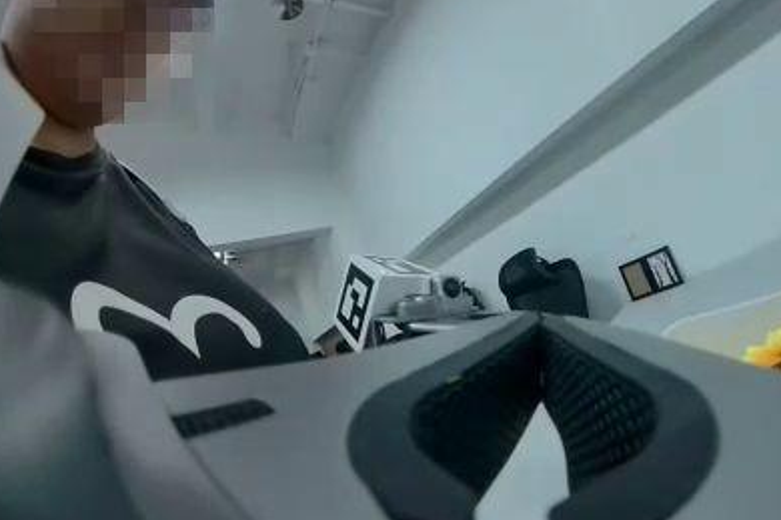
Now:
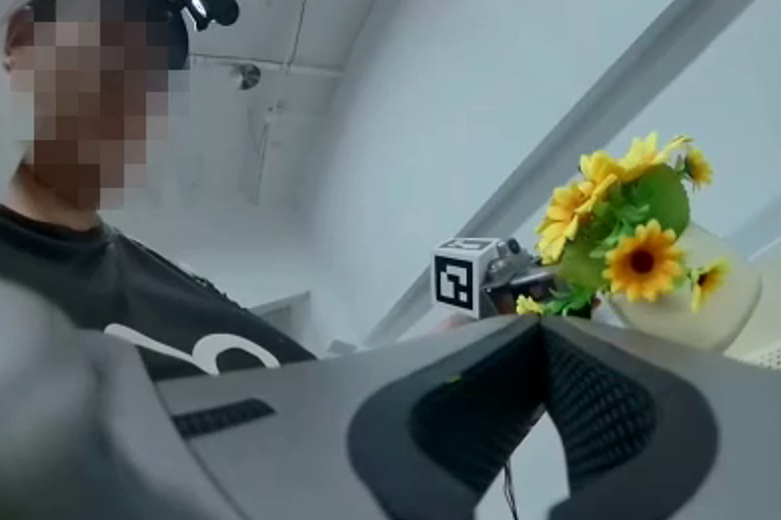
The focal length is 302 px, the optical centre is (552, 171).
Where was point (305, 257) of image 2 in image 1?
[331, 193]
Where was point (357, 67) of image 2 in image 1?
[403, 8]
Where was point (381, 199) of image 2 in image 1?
[412, 144]
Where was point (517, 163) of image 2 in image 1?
[556, 125]
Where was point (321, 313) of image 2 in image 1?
[340, 249]
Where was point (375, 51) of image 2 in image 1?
out of view
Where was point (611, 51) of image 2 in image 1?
[677, 16]
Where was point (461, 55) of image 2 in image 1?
[512, 3]
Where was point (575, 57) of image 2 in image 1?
[636, 18]
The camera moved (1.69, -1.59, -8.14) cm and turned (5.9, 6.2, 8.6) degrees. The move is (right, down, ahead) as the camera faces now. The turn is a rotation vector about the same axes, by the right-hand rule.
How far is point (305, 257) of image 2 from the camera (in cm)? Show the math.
Same point in image 1: (331, 193)
Lens distortion: too large to triangulate
Depth ~ 226.9 cm
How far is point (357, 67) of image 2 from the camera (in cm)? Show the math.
Same point in image 1: (403, 8)
Lens distortion: too large to triangulate
Depth ~ 178.3 cm
